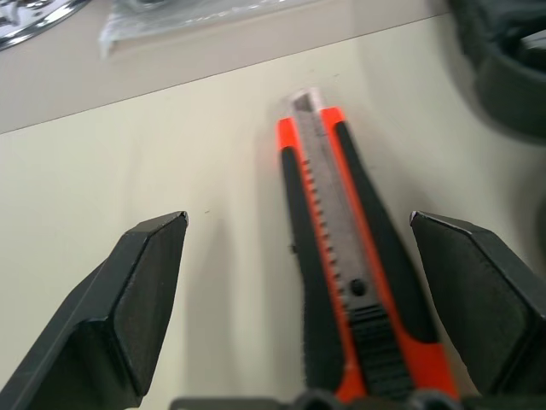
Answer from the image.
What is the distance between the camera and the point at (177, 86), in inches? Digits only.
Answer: 7.9
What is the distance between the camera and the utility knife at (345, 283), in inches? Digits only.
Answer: 4.1
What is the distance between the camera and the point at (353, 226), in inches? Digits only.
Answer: 4.5
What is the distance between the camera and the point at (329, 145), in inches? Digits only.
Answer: 5.3
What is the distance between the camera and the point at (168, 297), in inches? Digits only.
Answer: 3.3
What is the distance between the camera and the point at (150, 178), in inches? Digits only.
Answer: 6.4
